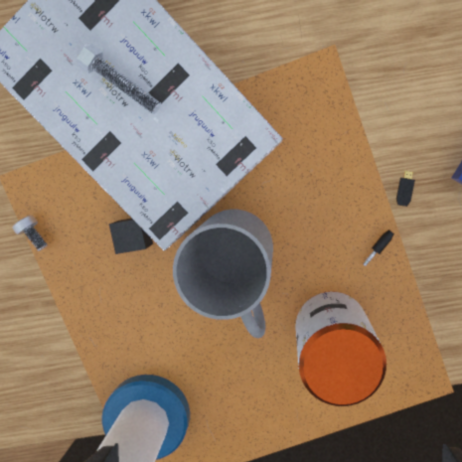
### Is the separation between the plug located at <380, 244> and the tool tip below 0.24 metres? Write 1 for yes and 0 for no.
0

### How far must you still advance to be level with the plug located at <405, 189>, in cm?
around 39.4 centimetres

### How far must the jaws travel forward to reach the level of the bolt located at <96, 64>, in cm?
around 31.6 centimetres

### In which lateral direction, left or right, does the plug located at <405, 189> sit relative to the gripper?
right

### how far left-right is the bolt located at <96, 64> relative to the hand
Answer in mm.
151 millimetres to the left

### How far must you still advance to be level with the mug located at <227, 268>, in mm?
around 399 millimetres

